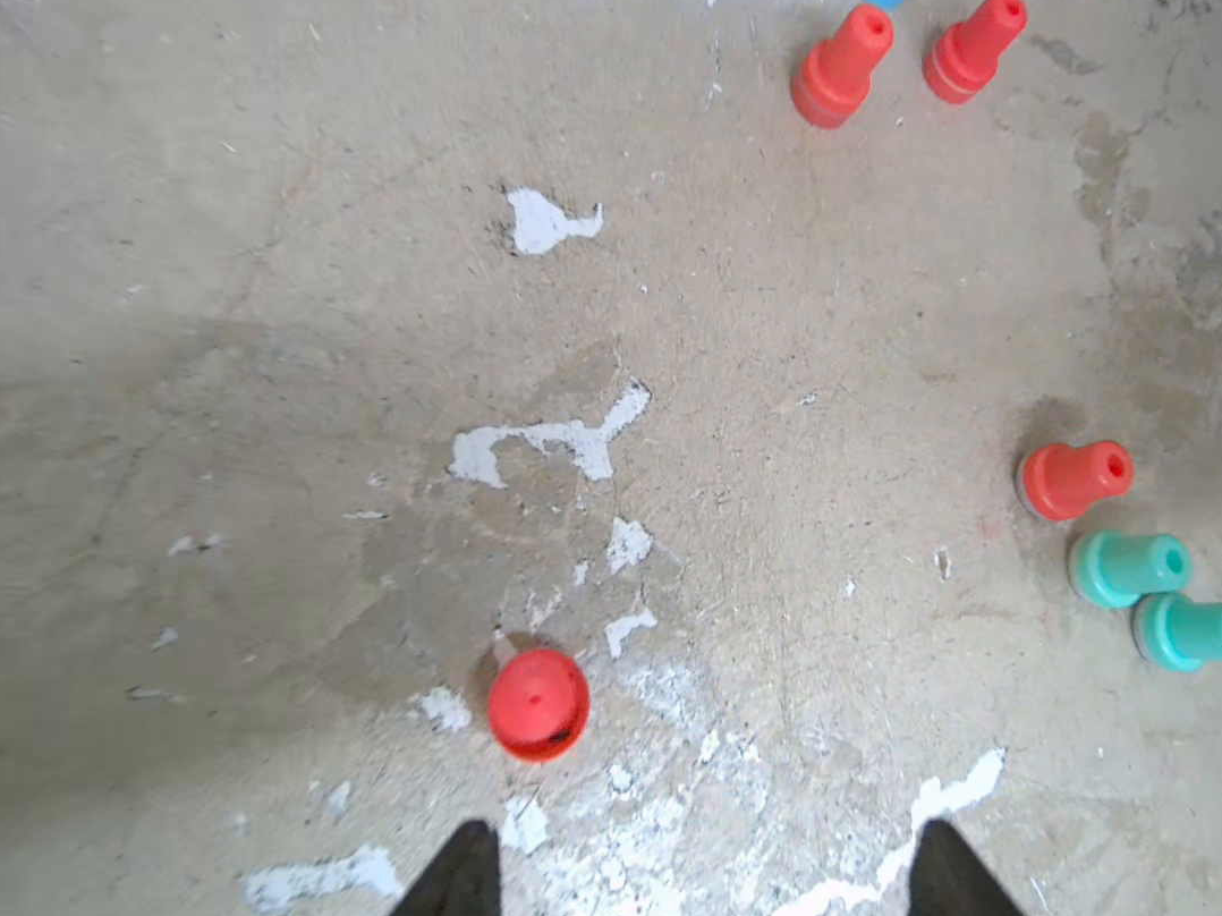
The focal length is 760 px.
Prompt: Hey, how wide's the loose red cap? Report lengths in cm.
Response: 2.7 centimeters or so.

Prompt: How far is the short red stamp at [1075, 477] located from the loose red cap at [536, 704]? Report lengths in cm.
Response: Somewhere around 18.7 centimeters.

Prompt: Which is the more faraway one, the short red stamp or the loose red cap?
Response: The short red stamp is further away.

